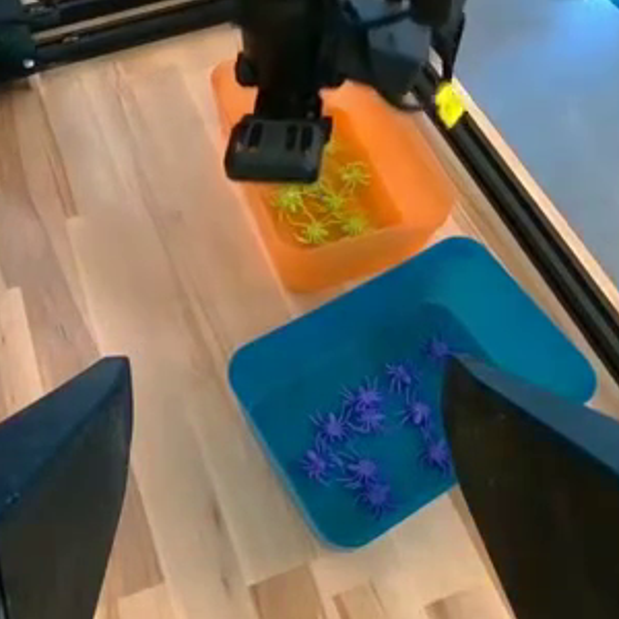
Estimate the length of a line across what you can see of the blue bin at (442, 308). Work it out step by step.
True span ≈ 18.8 cm
Edge pixels: (274, 464), (531, 299)
Apparent span = sqrt((531 - 274)^2 + (464 - 299)^2) = 305 px
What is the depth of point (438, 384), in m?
0.44
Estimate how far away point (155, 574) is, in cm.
39.0
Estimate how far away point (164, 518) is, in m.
0.41
